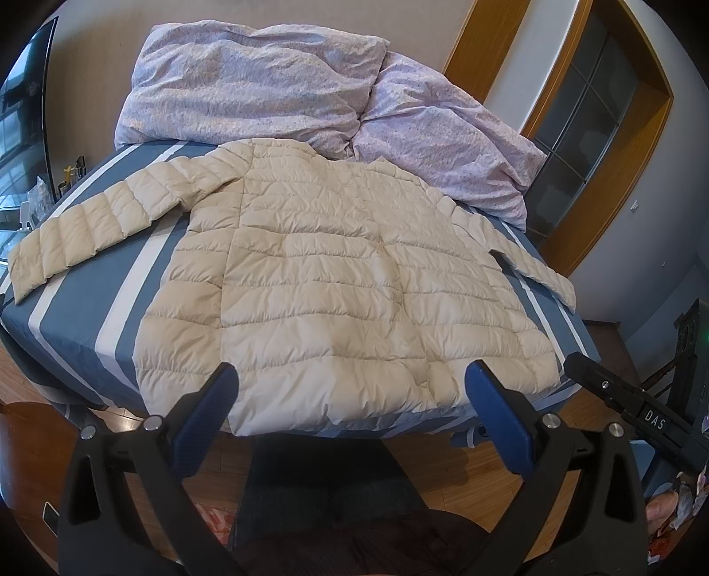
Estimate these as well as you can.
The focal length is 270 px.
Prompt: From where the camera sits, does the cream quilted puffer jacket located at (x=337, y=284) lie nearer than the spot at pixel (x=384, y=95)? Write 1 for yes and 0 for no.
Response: 1

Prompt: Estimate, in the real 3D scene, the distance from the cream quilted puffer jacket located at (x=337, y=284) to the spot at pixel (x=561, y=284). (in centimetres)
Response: 61.1

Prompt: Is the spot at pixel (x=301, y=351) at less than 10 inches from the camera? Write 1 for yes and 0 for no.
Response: 1

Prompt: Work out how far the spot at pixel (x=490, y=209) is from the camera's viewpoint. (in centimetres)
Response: 69.9

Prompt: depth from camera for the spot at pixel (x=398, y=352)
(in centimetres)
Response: 25.2

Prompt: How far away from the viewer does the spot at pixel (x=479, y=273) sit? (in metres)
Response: 0.408

